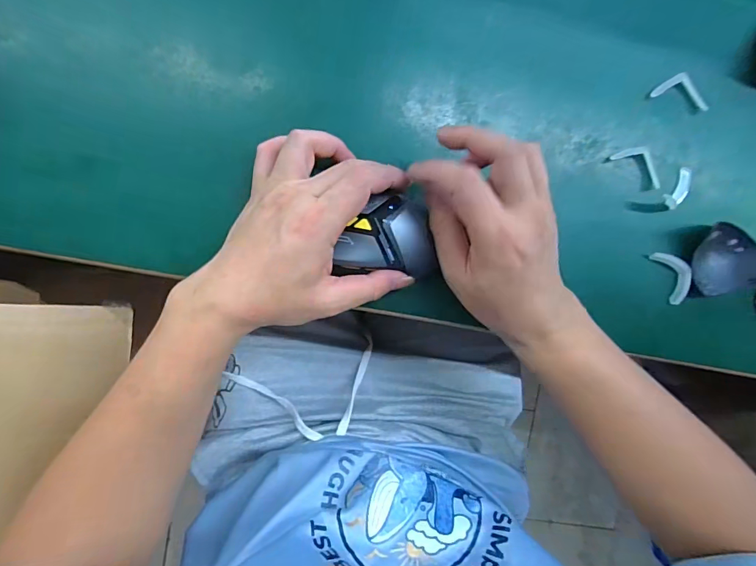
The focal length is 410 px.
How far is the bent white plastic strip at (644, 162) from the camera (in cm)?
33.4
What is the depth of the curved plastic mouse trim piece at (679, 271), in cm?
34.4
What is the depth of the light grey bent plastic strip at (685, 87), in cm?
33.0
